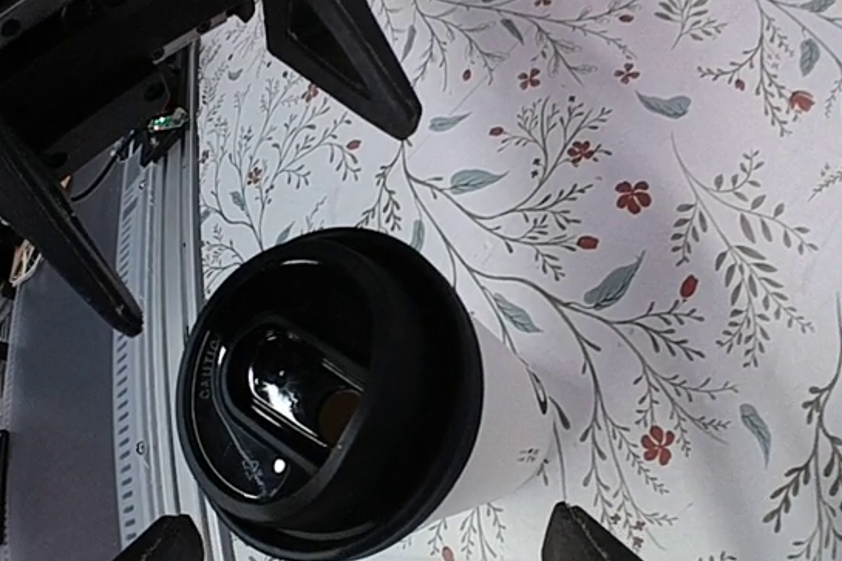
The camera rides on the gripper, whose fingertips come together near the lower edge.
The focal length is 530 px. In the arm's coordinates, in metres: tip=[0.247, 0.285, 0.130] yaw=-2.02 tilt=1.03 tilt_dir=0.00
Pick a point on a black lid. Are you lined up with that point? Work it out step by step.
Black lid: pixel (331, 384)
Where the gripper would land if lowered vertically: (406, 538)
Offset right in the image ≈ -0.012 m
Offset up in the image ≈ 0.035 m
Image right, in the arm's axes = (cos(yaw), sin(yaw)) = (cos(-2.02), sin(-2.02)) = (-0.434, -0.901)
Image up, in the arm's axes = (-sin(yaw), cos(yaw)) = (0.901, -0.434)
Move = offset right × image right + offset up × image up = -0.012 × (-0.434, -0.901) + 0.035 × (0.901, -0.434) = (0.037, -0.004) m
New position = tip + move = (0.247, 0.285) + (0.037, -0.004) = (0.284, 0.281) m
Length of the move = √(0.037² + (-0.004)²) = 0.037 m
Lined up (within 0.02 m)? 0.037 ≥ 0.02, so no
